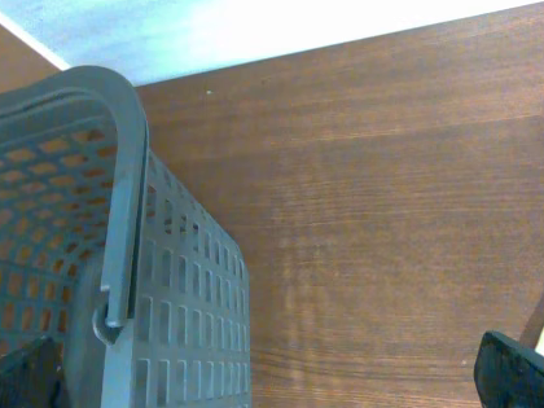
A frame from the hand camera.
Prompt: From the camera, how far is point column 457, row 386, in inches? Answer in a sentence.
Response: It's about 15.1 inches away.

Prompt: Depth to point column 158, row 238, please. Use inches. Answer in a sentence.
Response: Its depth is about 10.7 inches.

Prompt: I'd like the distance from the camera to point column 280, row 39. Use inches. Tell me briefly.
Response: 22.9 inches, roughly.

